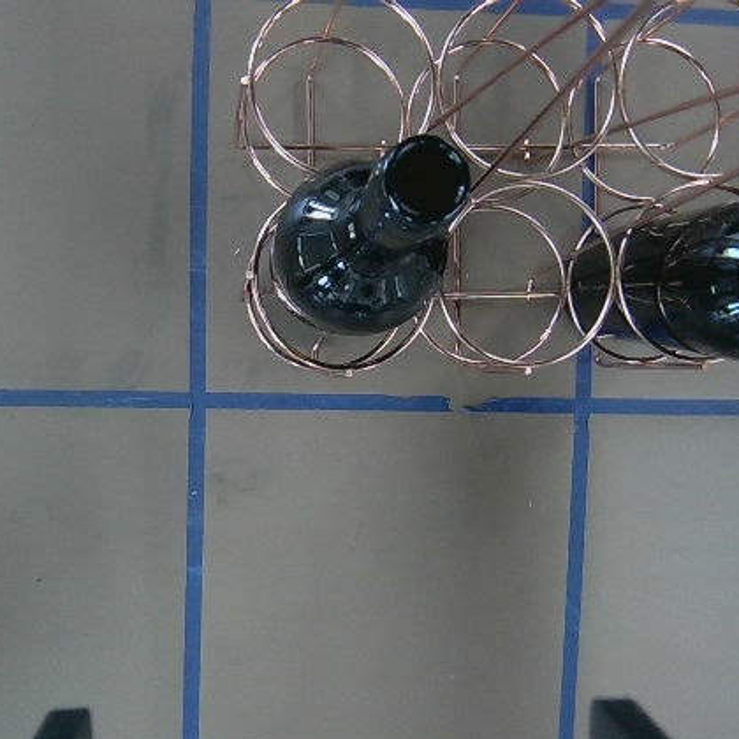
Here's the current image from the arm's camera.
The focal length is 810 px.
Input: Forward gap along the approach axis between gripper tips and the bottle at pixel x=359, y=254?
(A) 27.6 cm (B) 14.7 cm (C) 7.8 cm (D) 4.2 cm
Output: B
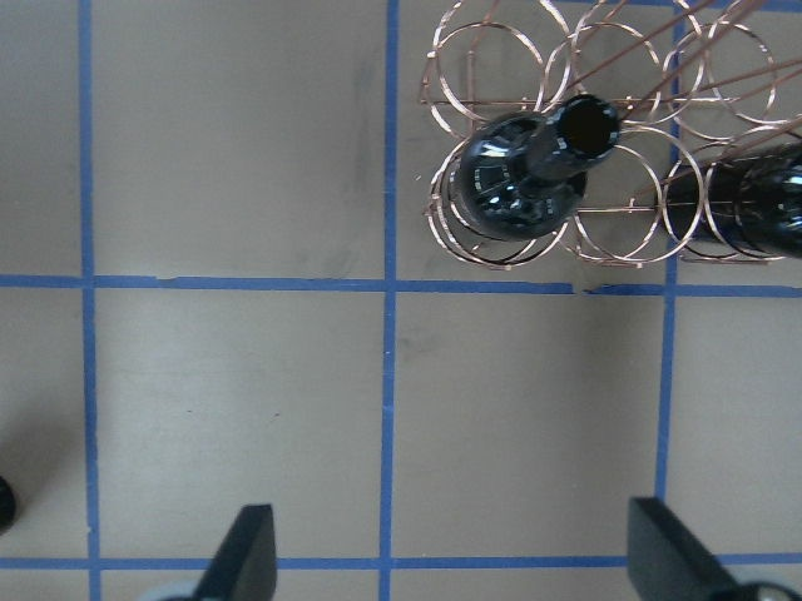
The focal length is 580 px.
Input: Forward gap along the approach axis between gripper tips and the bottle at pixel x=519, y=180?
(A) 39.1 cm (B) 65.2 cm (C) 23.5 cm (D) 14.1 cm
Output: D
